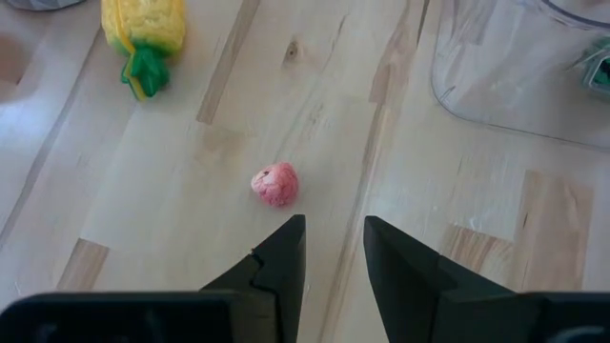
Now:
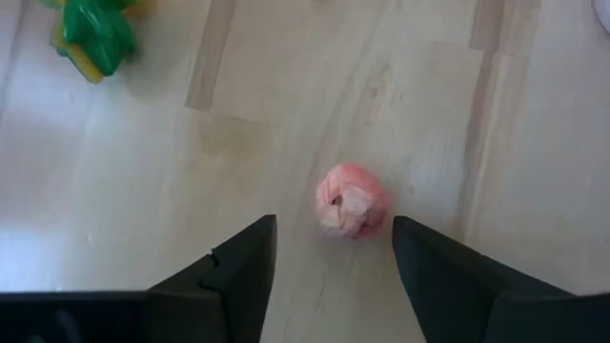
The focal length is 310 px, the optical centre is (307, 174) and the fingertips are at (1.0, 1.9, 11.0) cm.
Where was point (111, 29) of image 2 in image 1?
[158, 69]
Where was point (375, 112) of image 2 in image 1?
[313, 132]
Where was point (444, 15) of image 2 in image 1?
[356, 81]
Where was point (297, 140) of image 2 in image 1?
[265, 146]
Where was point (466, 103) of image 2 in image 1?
[365, 132]
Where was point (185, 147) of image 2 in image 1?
[193, 145]
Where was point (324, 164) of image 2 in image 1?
[280, 161]
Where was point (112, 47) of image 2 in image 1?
[156, 80]
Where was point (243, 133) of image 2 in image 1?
[231, 139]
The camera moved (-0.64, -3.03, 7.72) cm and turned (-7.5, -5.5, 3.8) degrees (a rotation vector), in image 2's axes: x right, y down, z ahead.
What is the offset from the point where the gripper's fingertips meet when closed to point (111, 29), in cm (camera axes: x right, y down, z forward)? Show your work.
In image 1: (158, 69)
Lens distortion: small
Without the rotation = (158, 69) rotated by (7.5, 5.5, -3.8) degrees = (179, 37)
Shift in x = 179 − 111 = 68 px
Pixels from centre = 179 − 307 = -128 px
Depth = (focal length × move right − pixels from centre × move ahead) ÷ shift = (310 × (-0.64) − (-128) × 7.72) ÷ 68 = (-198.4 − (-988.16)) ÷ 68 = 789.76 ÷ 68 = 11.6 cm
Right of the camera ≈ -7.5 cm
Down from the camera ≈ -5.5 cm
Offset = (right, down, depth) − fingertips = (-7.5, -5.5, 11.6) − (1.0, 1.9, 11.0) = (-8.5, -7.4, 0.6) cm
Between the fingers? no
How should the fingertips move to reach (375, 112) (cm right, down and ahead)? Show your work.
In image 1: (313, 132)
Lens distortion: small
Without the rotation = (313, 132) rotated by (7.5, 5.5, -3.8) degrees = (339, 88)
Shift in x = 339 − 375 = -36 px
Pixels from centre = 339 − 307 = 32 px
Depth = (focal length × move right − pixels from centre × move ahead) ÷ shift = (310 × (-0.64) − 32 × 7.72) ÷ (-36) = (-198.4 − 247.04) ÷ (-36) = -445.44 ÷ (-36) = 12.4 cm
Right of the camera = (x − centre x) × depth ÷ focal length = (375 − 307) × 12.4 ÷ 310 = 2.7 cm
Down from the camera = (y − centre y) × depth ÷ focal length = (112 − 174) × 12.4 ÷ 310 = -2.5 cm
Offset = (right, down, depth) − fingertips = (2.7, -2.5, 12.4) − (1.0, 1.9, 11.0) = (1.7, -4.4, 1.4) cm
Between the fingers? no
